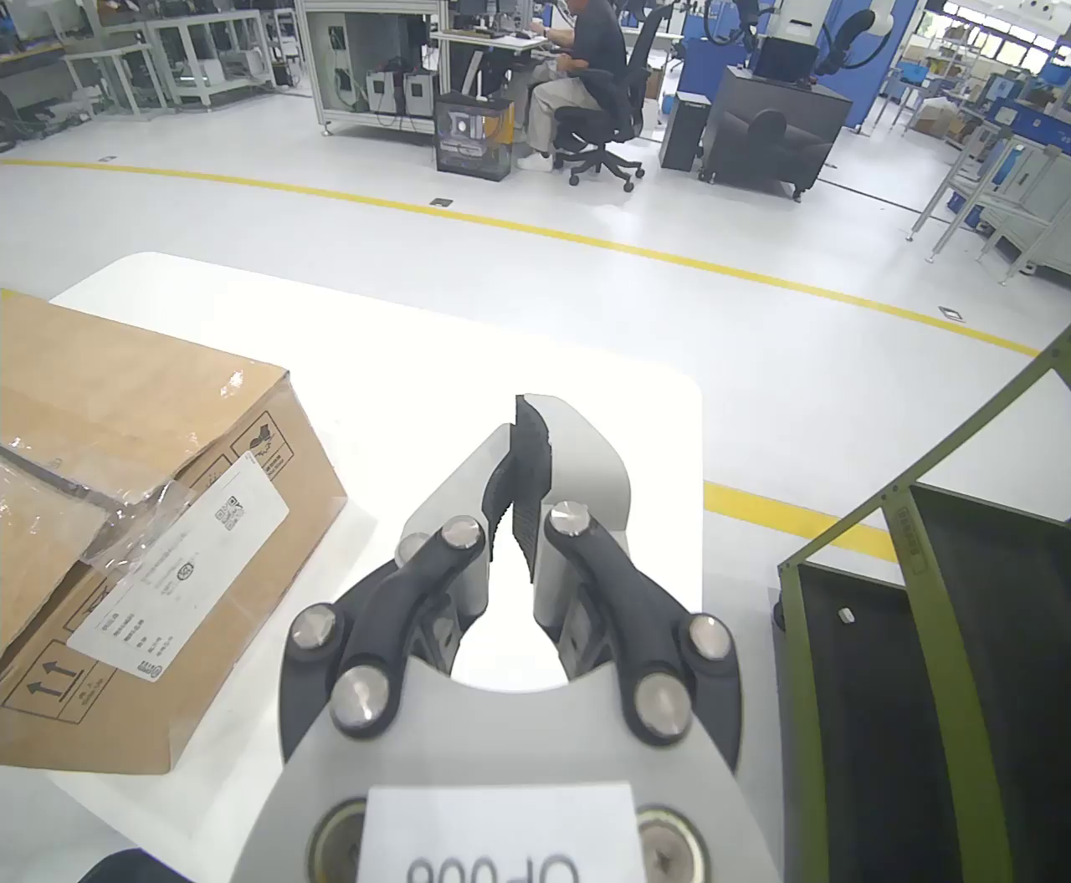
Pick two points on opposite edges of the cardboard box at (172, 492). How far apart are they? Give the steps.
Real size ~ 26.6 cm
Edges: (172, 339), (172, 766)
Size in the image = 766 - 339 = 427 px
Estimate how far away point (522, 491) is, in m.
0.11
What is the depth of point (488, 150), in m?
2.54
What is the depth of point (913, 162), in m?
3.89
